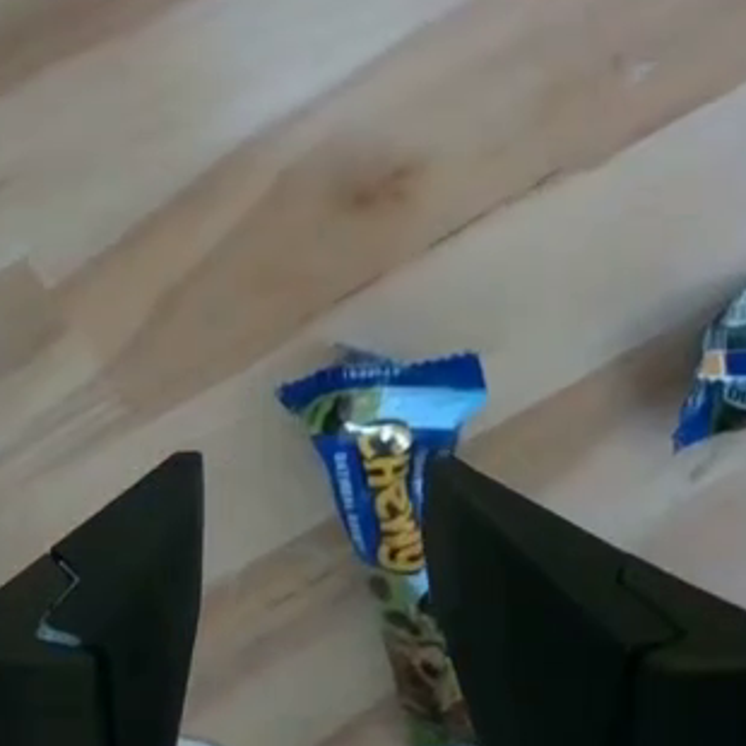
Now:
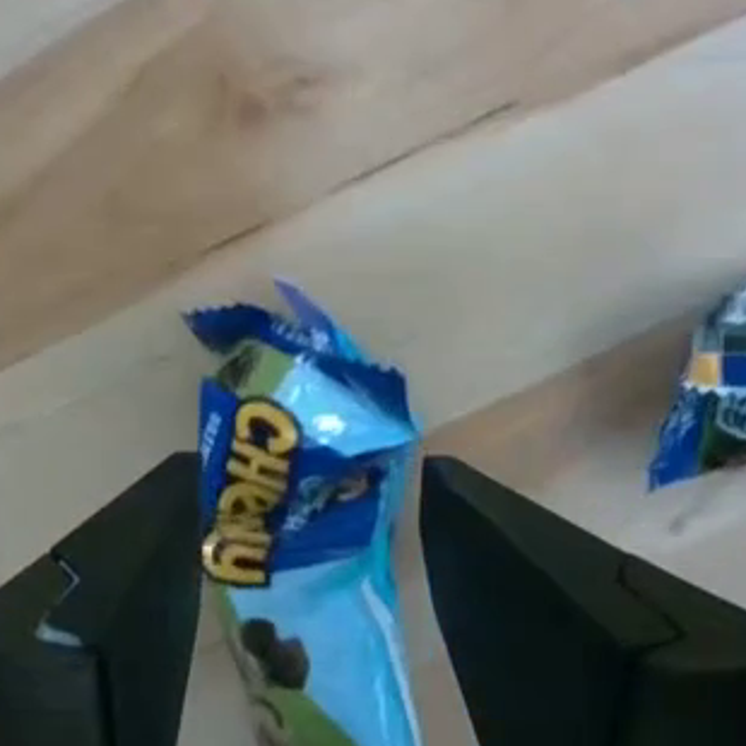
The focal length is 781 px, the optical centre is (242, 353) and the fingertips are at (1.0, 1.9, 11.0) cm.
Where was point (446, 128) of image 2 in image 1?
[509, 194]
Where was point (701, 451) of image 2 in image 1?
[713, 419]
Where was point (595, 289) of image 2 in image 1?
[628, 301]
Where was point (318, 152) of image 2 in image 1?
[416, 221]
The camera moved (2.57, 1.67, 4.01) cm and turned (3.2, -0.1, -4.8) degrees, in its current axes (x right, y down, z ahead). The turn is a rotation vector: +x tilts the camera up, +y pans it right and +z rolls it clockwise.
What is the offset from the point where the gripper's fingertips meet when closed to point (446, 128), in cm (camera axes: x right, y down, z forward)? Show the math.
Match in image 1: (509, 194)
Lens distortion: small
Corrected for the turn = (509, 194) rotated by (-3.2, 0.1, 4.8) degrees = (519, 261)
Parallax in y = 261 - 128 = 133 px
Pixels from centre = 261 - 353 = -92 px
Depth = (focal length * move down - pixels from centre * move ahead) / parallax = (781 * 1.67 - (-92) * 4.01) / 133 = (1304.27 - (-368.92)) / 133 = 1673.19 / 133 = 12.6 cm
Right of the camera = (x - centre x) * depth / focal length = (446 - 242) * 12.6 / 781 = 3.3 cm
Down from the camera = (y - centre y) * depth / focal length = (128 - 353) * 12.6 / 781 = -3.6 cm
Offset = (right, down, depth) - fingertips = (3.3, -3.6, 12.6) - (1.0, 1.9, 11.0) = (2.3, -5.5, 1.6) cm
Between the fingers? no
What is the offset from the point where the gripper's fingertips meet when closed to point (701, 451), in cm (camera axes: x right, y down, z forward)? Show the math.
Match in image 1: (713, 419)
Lens distortion: small
Corrected for the turn = (713, 419) rotated by (-3.2, 0.1, 4.8) degrees = (709, 503)
Parallax in y = 503 - 451 = 52 px
Pixels from centre = 503 - 353 = 150 px
Depth = (focal length * move down - pixels from centre * move ahead) / parallax = (781 * 1.67 - 150 * 4.01) / 52 = (1304.27 - 601.5) / 52 = 702.77 / 52 = 13.5 cm
Right of the camera = (x - centre x) * depth / focal length = (701 - 242) * 13.5 / 781 = 7.9 cm
Down from the camera = (y - centre y) * depth / focal length = (451 - 353) * 13.5 / 781 = 1.7 cm
Offset = (right, down, depth) - fingertips = (7.9, 1.7, 13.5) - (1.0, 1.9, 11.0) = (6.9, -0.2, 2.5) cm
Between the fingers? no
